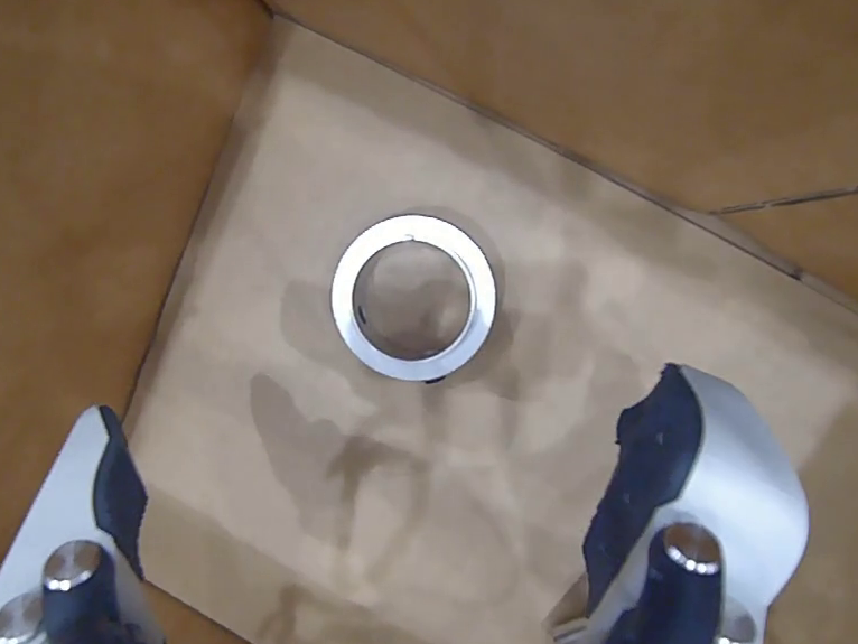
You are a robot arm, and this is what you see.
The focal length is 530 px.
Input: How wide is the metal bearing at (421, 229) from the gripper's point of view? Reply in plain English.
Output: To grasp the metal bearing at (421, 229), the gripper must open about 49mm.
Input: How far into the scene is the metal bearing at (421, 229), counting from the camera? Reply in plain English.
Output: The distance between the lens and the metal bearing at (421, 229) is 153mm.
